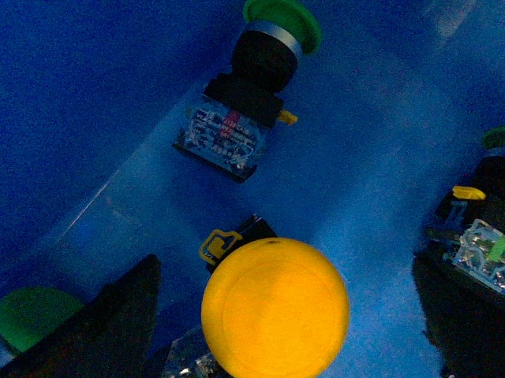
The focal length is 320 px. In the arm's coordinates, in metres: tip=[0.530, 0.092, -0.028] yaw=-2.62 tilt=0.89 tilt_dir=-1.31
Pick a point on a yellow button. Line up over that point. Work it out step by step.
Yellow button: pixel (275, 308)
Going straight down, the gripper lands at: (279, 260)
Error right in the image ≈ -0.010 m
Error up in the image ≈ -0.014 m
Image right, in the arm's axes = (cos(yaw), sin(yaw)) = (cos(-2.62), sin(-2.62)) = (-0.867, -0.498)
Image up, in the arm's axes = (-sin(yaw), cos(yaw)) = (0.498, -0.867)
Move = error right × image right + error up × image up = -0.010 × (-0.867, -0.498) + (-0.014) × (0.498, -0.867) = (0.002, 0.017) m
New position = tip + move = (0.530, 0.092) + (0.002, 0.017) = (0.532, 0.109) m
Distance to move = √(0.002² + 0.017²) = 0.017 m
Lined up already (within 0.02 m)? 0.017 < 0.02, so yes
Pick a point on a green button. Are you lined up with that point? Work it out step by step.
Green button: pixel (260, 55)
Going straight down, the gripper lands at: (279, 260)
Error right in the image ≈ -0.007 m
Error up in the image ≈ 0.082 m
Image right, in the arm's axes = (cos(yaw), sin(yaw)) = (cos(-2.62), sin(-2.62)) = (-0.867, -0.498)
Image up, in the arm's axes = (-sin(yaw), cos(yaw)) = (0.498, -0.867)
Move = error right × image right + error up × image up = -0.007 × (-0.867, -0.498) + 0.082 × (0.498, -0.867) = (0.047, -0.068) m
New position = tip + move = (0.530, 0.092) + (0.047, -0.068) = (0.577, 0.024) m
Distance to move = √(0.047² + (-0.068)²) = 0.083 m
Lined up (within 0.02 m)? 0.083 ≥ 0.02, so no
